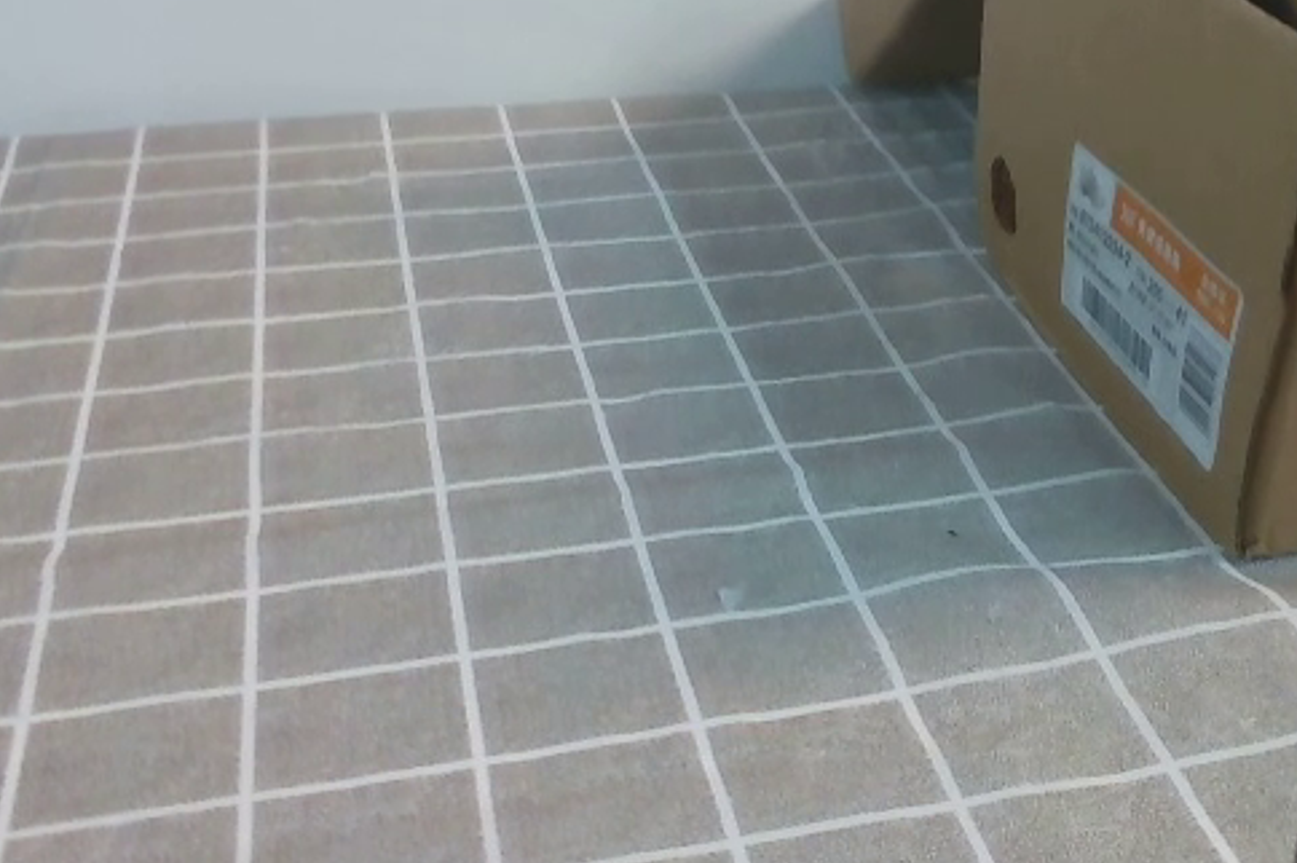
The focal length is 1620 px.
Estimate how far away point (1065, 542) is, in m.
0.424
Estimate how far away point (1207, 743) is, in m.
0.359
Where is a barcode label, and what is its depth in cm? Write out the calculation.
Pixel: (1196, 397)
Opposite edges: (1199, 341), (1199, 430)
Size in the image = 430 - 341 = 89 px
Physical size ≈ 2.3 cm
Distance = focal length × physical size / size in the image = 1620 × 2.3 / 89 = 41.9 cm
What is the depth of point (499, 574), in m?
0.414
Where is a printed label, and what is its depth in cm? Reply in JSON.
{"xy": [1142, 290], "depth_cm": 44.6}
